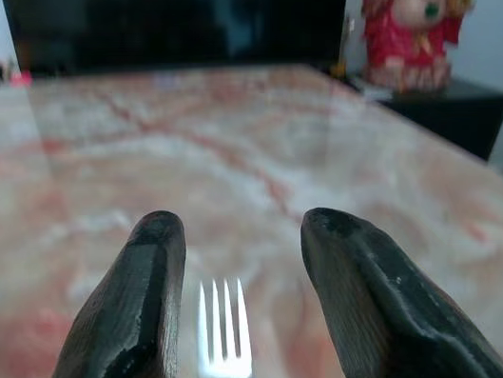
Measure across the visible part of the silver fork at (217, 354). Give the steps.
True span ≈ 2.3 cm
Opposite edges: (198, 354), (251, 354)
Span in pixels = 251 - 198 = 53 px
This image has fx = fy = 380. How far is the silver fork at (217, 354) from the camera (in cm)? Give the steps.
Distance = focal length × true span / span in pixels = 380 × 2.3 / 53 = 16.5 cm
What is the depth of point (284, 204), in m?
0.28
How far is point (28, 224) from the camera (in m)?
0.27
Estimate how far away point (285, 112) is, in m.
0.48
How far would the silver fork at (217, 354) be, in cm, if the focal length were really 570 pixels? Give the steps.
Distance = focal length × true span / span in pixels = 570 × 2.3 / 53 = 24.7 cm
